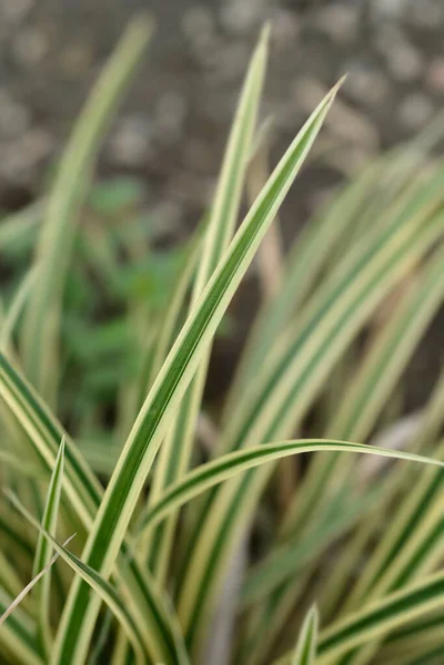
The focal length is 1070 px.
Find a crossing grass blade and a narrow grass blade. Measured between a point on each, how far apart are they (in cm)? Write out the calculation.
Crossing grass blade: at (173, 391), depth ≈ 27.4 cm
Narrow grass blade: at (205, 266), depth ≈ 33.3 cm
Gap across the image ≈ 3.6 cm
Depth gap = 33.3 - 27.4 = 5.9 cm
Total distance = √(gap across the image² + depth gap²) = √(3.6² + 5.9²) = 6.9 cm
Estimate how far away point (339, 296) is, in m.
0.385
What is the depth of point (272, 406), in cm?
37.2
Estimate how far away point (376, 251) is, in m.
0.392
